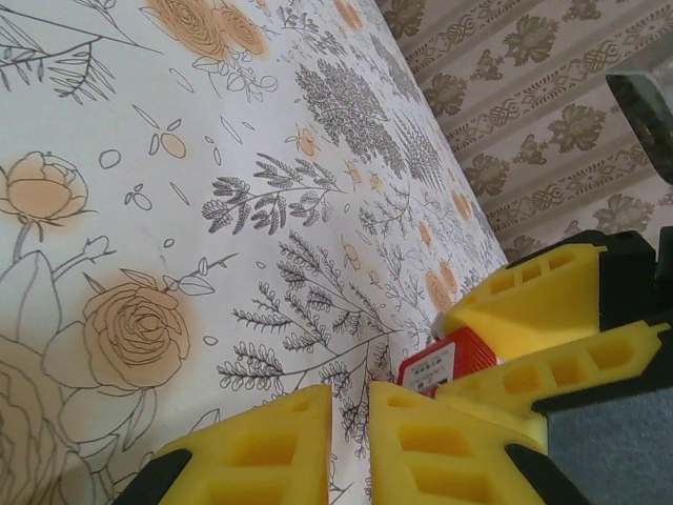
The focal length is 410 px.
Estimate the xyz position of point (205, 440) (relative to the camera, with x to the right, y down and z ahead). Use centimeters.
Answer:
(-2.2, 3.1, 6.8)

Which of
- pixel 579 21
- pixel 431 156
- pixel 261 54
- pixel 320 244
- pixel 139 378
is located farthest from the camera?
pixel 579 21

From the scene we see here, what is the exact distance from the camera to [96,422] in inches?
3.24

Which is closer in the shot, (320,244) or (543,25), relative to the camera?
(320,244)

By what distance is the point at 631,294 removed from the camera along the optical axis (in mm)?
150

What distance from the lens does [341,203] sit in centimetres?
21.8

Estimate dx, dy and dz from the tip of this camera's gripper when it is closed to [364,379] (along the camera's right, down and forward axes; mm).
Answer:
(8, 17, 74)

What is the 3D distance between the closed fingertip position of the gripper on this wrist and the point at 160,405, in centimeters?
4.4

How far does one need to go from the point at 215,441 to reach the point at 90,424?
3.3 centimetres

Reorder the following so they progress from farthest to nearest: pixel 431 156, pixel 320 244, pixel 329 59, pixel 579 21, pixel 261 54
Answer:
pixel 579 21 → pixel 431 156 → pixel 329 59 → pixel 261 54 → pixel 320 244

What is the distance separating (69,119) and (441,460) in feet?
0.385

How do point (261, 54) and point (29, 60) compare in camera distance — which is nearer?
point (29, 60)

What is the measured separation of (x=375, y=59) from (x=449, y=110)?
0.238 metres

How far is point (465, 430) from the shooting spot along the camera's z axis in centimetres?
6.9

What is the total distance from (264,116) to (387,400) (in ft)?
0.496

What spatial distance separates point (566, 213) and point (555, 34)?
0.247 m

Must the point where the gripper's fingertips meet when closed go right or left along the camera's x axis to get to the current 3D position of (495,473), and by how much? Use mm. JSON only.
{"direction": "right", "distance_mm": 20}

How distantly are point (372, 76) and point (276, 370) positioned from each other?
0.340 meters

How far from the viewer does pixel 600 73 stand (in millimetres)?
542

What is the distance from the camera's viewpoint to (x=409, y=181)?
0.345m

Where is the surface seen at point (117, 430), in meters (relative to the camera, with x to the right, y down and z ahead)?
(-0.047, 0.037, 0.085)

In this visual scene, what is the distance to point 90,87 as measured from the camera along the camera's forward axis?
0.380ft

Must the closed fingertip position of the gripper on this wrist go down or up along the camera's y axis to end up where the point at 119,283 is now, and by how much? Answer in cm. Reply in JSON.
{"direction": "up", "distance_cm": 2.7}

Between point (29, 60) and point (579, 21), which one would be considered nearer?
point (29, 60)

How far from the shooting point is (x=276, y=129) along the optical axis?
0.194 meters

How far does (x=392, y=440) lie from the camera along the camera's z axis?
6.6 centimetres

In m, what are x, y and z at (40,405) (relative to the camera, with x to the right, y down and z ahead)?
(-0.056, 0.029, 0.076)
